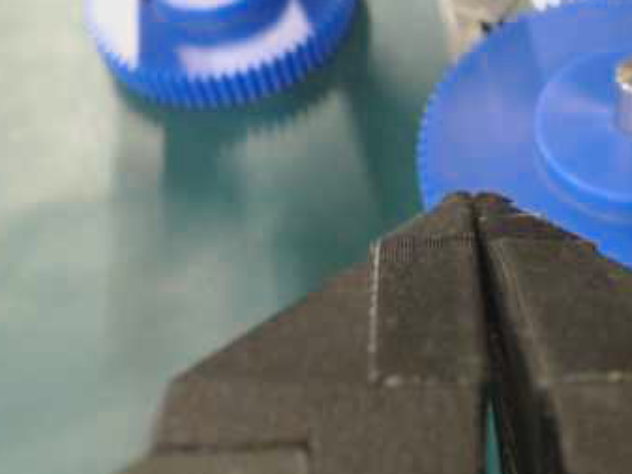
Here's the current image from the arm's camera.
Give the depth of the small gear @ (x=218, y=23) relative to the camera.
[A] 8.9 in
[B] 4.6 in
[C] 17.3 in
[C]
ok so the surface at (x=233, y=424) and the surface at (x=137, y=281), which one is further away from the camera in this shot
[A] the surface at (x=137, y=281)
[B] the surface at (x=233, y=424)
[A]
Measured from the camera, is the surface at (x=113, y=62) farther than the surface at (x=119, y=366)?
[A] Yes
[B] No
[A]
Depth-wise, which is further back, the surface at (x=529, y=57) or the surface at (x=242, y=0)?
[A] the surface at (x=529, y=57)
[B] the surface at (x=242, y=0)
[B]
